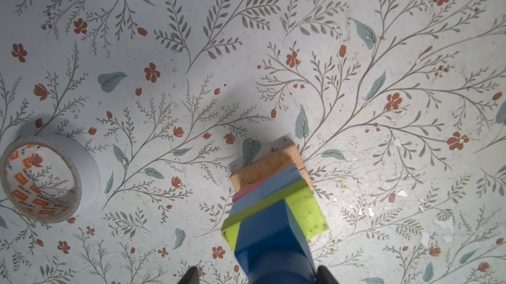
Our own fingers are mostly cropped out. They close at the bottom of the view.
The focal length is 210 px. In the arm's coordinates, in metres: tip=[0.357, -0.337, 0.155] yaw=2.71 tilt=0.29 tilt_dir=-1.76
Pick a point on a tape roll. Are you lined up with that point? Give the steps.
Tape roll: at (49, 173)
Spot straight below the gripper: (254, 280)
Offset right in the image ≈ -0.252 m
Offset up in the image ≈ 0.007 m
Image right, in the arm's axes = (cos(yaw), sin(yaw)) = (cos(2.71), sin(2.71)) = (-0.908, 0.418)
Image up, in the arm's axes = (-sin(yaw), cos(yaw)) = (-0.418, -0.908)
Move = offset right * image right + offset up * image up = -0.252 * (-0.908, 0.418) + 0.007 * (-0.418, -0.908) = (0.226, -0.112) m
Target = tip + move = (0.357, -0.337) + (0.226, -0.112) = (0.583, -0.449) m
Distance to move = sqrt(0.226^2 + (-0.112)^2) = 0.252 m
Lined up (within 0.02 m)? 0.252 >= 0.02, so no
